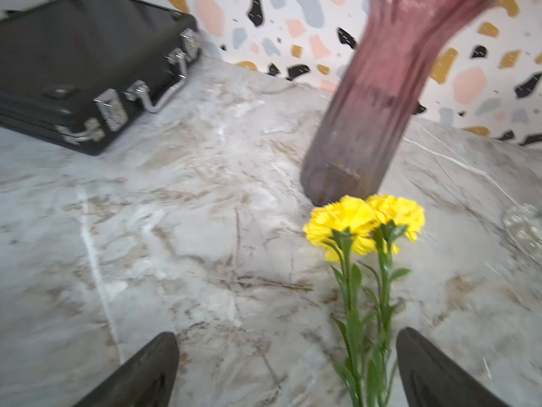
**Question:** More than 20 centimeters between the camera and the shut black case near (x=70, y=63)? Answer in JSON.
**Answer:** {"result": true}

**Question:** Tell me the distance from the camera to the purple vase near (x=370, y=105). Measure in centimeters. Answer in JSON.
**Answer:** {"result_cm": 19.9}

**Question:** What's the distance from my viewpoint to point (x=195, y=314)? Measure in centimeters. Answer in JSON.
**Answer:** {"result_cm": 20.8}

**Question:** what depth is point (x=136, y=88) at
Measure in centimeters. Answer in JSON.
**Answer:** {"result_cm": 31.9}

